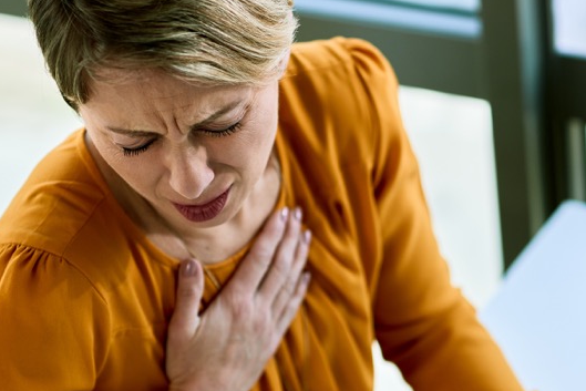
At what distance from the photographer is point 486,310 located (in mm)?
1552

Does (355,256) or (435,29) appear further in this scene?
(435,29)

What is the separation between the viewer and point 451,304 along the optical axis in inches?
56.9

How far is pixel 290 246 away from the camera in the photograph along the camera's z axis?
131cm

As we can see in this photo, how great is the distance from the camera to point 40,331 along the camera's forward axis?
3.81 feet

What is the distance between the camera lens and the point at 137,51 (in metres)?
1.06

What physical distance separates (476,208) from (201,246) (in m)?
1.12

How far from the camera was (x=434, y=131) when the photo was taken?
7.32 ft

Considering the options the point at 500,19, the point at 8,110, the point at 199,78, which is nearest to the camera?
the point at 199,78

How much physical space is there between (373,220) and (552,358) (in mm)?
275

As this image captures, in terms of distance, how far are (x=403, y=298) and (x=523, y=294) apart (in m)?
0.21

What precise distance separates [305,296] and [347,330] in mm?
64

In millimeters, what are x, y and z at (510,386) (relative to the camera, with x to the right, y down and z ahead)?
(224, 197, 1353)

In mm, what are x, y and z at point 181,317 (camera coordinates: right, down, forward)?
(-104, 114, 1245)

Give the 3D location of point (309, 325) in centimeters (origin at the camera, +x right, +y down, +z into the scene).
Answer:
(2, 13, 136)

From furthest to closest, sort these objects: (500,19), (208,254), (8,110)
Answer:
1. (8,110)
2. (500,19)
3. (208,254)

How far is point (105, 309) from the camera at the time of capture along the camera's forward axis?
3.94 feet

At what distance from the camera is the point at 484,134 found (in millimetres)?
2188

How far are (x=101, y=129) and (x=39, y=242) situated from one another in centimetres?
13

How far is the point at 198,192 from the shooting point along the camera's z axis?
114 centimetres

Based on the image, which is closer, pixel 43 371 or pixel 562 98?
pixel 43 371

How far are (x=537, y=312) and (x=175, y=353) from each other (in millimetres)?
490

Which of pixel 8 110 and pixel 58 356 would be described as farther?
pixel 8 110
